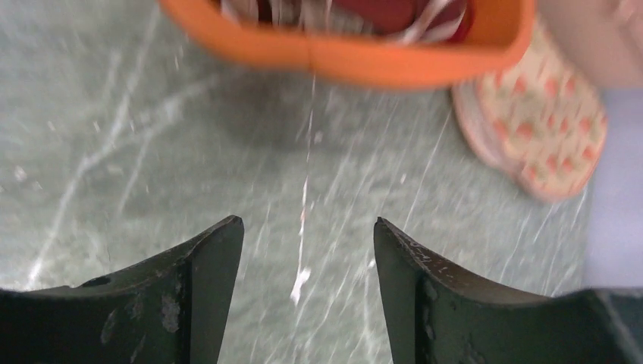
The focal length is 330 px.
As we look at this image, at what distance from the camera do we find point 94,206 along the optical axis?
0.696 feet

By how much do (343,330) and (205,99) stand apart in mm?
250

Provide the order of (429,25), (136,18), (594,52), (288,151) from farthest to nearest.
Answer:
(594,52), (288,151), (429,25), (136,18)

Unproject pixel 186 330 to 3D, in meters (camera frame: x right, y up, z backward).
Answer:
(-0.036, -0.040, -0.088)

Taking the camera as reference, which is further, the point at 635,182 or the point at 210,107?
the point at 635,182

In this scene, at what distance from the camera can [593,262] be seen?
2.084 ft

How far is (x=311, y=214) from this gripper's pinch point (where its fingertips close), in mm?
147

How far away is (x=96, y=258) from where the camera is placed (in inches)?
8.48

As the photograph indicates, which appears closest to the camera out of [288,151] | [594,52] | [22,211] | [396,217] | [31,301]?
[31,301]

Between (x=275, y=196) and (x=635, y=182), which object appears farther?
(x=635, y=182)

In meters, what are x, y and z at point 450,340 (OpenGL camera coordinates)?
(0.025, -0.030, -0.062)

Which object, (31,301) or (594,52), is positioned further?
(594,52)

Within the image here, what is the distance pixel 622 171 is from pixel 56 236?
83.3 centimetres

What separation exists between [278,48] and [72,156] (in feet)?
0.50

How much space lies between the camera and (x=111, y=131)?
0.21 meters

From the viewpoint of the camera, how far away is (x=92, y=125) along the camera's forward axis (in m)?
0.21

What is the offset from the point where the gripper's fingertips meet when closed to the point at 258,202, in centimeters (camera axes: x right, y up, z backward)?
(-4.5, 0.2, -12.1)

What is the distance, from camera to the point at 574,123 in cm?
46.7

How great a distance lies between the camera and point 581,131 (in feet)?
1.57

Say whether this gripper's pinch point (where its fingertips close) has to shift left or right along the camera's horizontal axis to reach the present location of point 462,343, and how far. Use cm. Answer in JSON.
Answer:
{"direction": "right", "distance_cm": 3.1}

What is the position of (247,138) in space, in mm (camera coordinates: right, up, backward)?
(-58, 36, -260)

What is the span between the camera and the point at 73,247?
20.9cm

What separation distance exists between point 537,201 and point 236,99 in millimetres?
473

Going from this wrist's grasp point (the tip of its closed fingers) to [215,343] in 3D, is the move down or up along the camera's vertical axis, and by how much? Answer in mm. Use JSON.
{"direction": "down", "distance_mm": 38}

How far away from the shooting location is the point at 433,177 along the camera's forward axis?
37.3cm

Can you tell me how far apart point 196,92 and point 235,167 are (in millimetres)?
62

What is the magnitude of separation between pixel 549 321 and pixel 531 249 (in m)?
0.55
